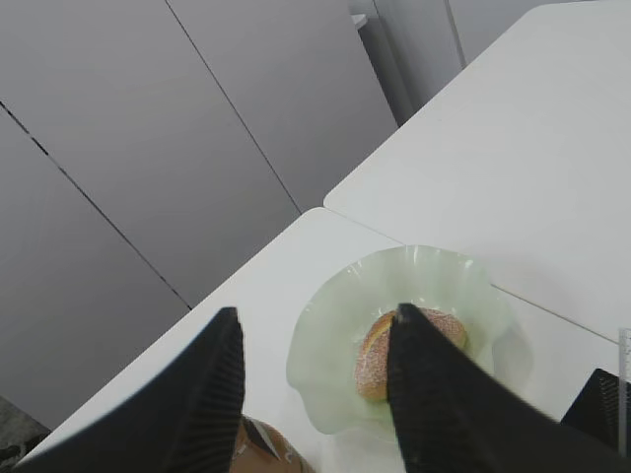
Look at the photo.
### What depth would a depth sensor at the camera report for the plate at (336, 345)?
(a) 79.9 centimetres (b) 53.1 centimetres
b

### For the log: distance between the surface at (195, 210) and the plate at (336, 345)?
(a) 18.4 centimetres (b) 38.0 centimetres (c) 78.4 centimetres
c

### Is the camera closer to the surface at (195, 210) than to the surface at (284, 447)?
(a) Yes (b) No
b

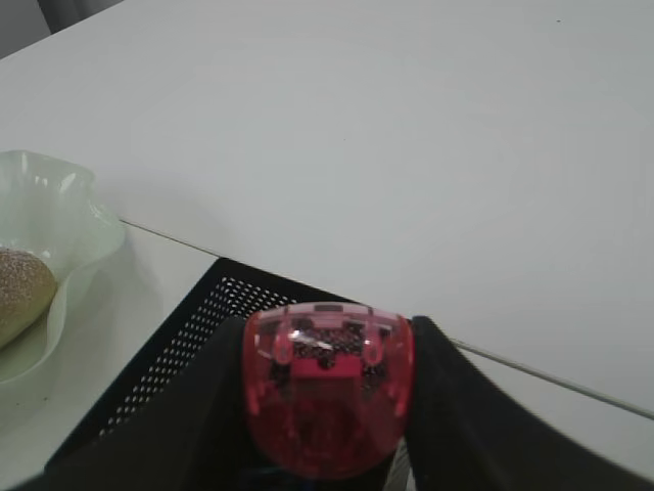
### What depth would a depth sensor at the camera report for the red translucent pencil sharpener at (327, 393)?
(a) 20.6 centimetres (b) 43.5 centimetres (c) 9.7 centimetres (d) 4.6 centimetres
c

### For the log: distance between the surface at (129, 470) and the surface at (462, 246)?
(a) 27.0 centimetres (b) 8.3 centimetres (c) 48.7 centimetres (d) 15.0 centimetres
a

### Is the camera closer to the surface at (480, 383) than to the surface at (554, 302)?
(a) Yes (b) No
a

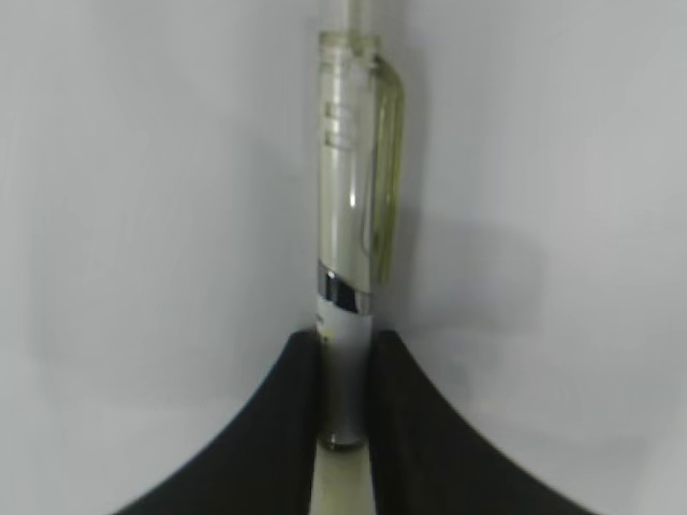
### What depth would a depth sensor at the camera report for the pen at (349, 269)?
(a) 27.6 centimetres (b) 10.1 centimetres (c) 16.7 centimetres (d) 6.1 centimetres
b

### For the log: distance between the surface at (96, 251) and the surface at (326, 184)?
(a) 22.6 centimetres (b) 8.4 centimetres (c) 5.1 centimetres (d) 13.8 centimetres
c

